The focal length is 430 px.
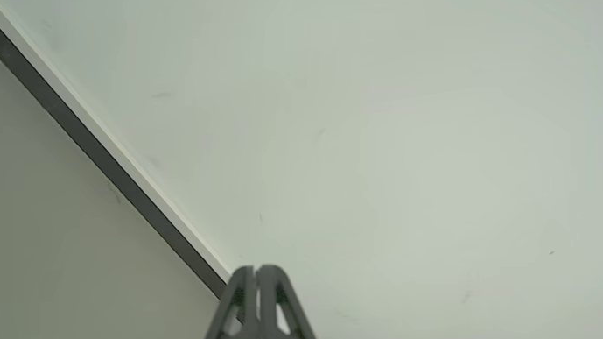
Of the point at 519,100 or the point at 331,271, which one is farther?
the point at 331,271

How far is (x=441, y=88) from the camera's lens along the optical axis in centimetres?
68.6

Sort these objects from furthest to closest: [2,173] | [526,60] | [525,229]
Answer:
[525,229] → [526,60] → [2,173]

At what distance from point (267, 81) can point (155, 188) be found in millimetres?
285

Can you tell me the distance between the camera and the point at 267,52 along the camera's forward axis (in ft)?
2.23

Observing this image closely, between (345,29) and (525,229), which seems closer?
(345,29)

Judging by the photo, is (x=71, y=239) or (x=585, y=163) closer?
(x=71, y=239)

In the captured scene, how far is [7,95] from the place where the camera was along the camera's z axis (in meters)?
0.67

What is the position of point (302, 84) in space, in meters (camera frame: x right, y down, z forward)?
(0.000, -0.128, 0.694)

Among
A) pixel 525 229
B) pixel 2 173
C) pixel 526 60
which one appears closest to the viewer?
pixel 2 173

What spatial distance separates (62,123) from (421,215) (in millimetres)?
653

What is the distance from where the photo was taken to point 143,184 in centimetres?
76.4

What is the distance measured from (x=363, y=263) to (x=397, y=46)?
1.245 feet

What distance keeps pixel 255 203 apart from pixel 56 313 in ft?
1.25

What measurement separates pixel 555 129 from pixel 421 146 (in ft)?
0.63

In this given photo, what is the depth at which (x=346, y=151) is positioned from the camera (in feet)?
2.40

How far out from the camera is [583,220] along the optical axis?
2.468 feet

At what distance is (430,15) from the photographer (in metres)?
0.65

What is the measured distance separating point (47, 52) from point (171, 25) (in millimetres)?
221

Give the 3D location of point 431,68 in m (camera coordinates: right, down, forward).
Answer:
(0.187, -0.142, 0.676)

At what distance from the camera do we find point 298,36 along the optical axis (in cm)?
66.8

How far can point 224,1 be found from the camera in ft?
2.15

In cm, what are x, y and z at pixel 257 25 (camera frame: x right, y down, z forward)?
(-6.6, -20.8, 66.5)
